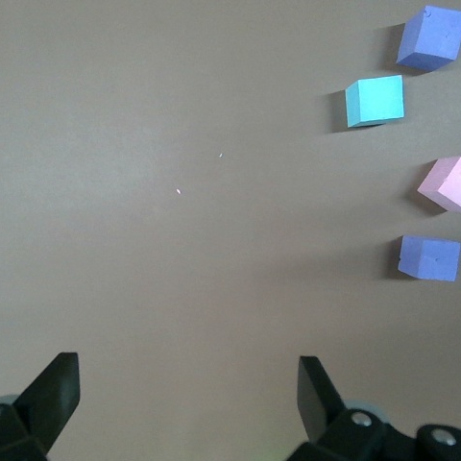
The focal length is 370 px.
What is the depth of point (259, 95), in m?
0.58
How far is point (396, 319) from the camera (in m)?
0.63
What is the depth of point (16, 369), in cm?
64.8
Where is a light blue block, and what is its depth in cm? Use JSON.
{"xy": [375, 100], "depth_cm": 52.4}
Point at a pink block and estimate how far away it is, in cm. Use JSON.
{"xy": [457, 184], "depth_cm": 53.8}
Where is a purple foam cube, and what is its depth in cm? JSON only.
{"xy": [432, 36], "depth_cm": 51.2}
